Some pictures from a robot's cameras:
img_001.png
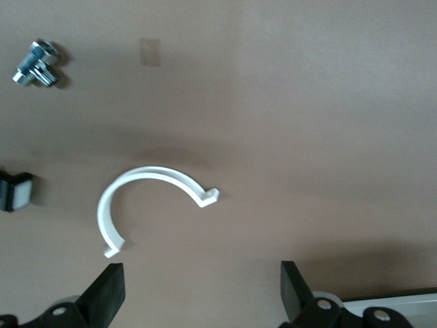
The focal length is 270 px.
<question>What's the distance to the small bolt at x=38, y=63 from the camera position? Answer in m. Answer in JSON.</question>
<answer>{"estimate_m": 0.297}</answer>
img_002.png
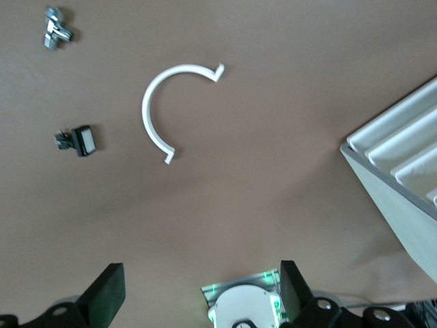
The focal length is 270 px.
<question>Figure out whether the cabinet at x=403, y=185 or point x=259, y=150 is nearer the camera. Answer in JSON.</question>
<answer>{"estimate": "cabinet at x=403, y=185"}</answer>
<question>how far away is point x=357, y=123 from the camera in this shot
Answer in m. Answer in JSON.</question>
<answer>{"estimate_m": 0.497}</answer>
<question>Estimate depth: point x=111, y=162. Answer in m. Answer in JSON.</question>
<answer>{"estimate_m": 0.504}</answer>
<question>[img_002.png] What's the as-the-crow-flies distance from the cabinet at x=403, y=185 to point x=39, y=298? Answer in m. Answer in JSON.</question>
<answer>{"estimate_m": 0.794}</answer>
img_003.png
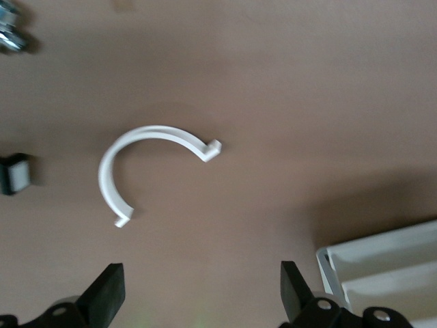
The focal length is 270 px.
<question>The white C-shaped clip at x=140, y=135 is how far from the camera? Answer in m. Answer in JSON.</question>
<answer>{"estimate_m": 0.329}</answer>
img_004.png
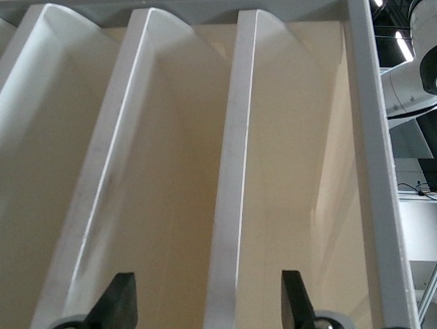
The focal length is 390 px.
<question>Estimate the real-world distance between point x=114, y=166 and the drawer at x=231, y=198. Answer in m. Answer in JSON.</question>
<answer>{"estimate_m": 0.062}</answer>
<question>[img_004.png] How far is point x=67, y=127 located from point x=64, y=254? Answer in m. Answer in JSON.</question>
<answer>{"estimate_m": 0.126}</answer>
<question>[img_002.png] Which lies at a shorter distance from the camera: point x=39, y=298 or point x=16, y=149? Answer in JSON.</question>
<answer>{"estimate": "point x=16, y=149"}</answer>
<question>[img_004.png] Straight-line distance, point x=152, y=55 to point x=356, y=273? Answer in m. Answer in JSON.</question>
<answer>{"estimate_m": 0.173}</answer>
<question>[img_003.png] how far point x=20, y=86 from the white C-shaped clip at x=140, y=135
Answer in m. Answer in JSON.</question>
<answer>{"estimate_m": 0.149}</answer>
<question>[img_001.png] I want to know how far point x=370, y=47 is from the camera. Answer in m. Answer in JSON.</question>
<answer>{"estimate_m": 0.293}</answer>
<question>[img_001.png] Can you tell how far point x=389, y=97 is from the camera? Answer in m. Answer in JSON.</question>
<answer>{"estimate_m": 0.314}</answer>
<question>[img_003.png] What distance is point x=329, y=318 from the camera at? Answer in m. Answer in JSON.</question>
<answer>{"estimate_m": 0.095}</answer>
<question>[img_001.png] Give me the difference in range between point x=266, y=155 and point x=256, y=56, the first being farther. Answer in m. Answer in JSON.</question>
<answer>{"estimate_m": 0.048}</answer>
